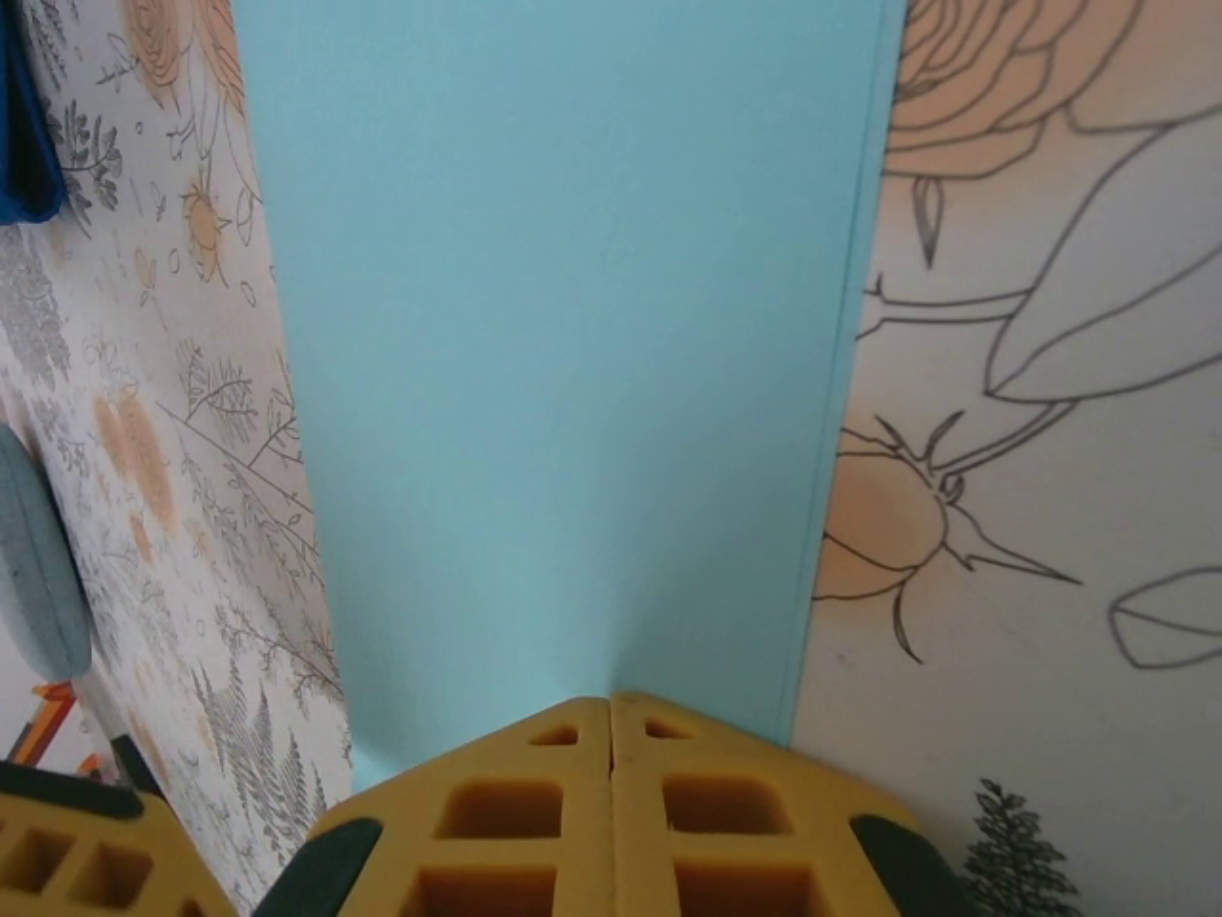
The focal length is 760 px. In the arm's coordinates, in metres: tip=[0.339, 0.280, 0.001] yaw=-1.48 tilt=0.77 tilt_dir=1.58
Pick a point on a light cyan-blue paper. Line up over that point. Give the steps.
Light cyan-blue paper: pixel (569, 224)
Spot straight below the gripper: (621, 728)
Offset right in the image ~ -0.008 m
Offset up in the image ~ 0.060 m
Image right, in the arm's axes = (cos(yaw), sin(yaw)) = (cos(-1.48), sin(-1.48)) = (0.091, -0.996)
Image up, in the arm's axes = (-sin(yaw), cos(yaw)) = (0.996, 0.091)
Move = offset right * image right + offset up * image up = -0.008 * (0.091, -0.996) + 0.060 * (0.996, 0.091) = (0.059, 0.013) m
Goal = tip + move = (0.339, 0.280) + (0.059, 0.013) = (0.398, 0.293) m
Distance to move = sqrt(0.059**2 + 0.013**2) = 0.060 m
Already lined up (within 0.02 m)? 0.060 >= 0.02, so no
